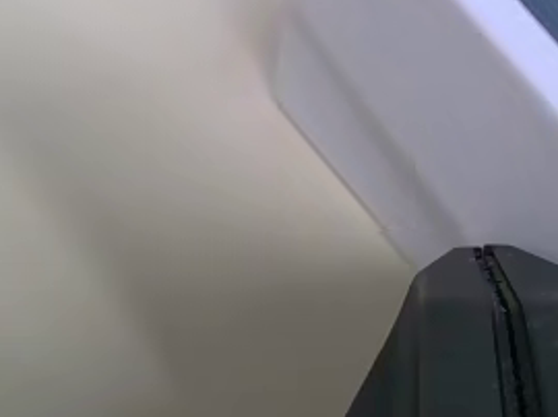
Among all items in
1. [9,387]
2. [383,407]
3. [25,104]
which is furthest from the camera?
[25,104]

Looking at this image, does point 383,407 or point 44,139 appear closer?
point 383,407

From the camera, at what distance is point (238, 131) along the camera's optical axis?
128 mm

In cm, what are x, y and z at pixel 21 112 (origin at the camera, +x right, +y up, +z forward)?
(-3.6, 1.4, 12.3)

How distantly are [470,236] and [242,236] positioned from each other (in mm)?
32

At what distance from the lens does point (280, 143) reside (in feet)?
0.42

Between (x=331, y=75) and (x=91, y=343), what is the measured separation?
0.05 meters

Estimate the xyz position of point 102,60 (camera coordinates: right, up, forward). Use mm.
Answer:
(-27, 23, 133)

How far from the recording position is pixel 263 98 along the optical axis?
134 mm

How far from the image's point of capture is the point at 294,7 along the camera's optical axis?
0.12 metres

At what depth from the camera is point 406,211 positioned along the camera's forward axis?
4.46 inches

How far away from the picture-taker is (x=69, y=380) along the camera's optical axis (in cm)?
9.9

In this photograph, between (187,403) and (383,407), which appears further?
(187,403)

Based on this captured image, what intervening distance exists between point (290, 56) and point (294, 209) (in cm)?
2.4

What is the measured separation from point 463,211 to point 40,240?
5.4 centimetres

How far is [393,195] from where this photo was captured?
0.11 m

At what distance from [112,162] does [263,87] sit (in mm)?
29

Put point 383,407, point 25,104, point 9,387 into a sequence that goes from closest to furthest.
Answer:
point 383,407, point 9,387, point 25,104

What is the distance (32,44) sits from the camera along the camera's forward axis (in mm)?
132

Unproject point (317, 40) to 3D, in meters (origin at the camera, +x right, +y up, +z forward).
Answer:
(0.006, 0.024, 0.117)

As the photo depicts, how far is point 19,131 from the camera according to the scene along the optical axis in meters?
0.12

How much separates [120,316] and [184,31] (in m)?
0.06
